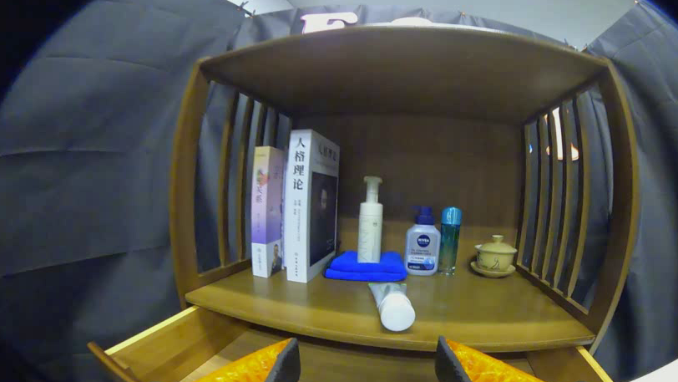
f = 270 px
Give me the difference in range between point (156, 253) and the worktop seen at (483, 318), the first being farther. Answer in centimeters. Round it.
That's about 47 cm.
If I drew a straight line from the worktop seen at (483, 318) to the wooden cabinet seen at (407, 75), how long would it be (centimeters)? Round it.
Approximately 42 cm.
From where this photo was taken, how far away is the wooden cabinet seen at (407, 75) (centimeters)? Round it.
About 40 cm.
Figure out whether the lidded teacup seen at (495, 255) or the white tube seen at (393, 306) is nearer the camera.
The white tube is closer to the camera.
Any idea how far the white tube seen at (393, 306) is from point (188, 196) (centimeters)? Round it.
Estimated: 32 cm.
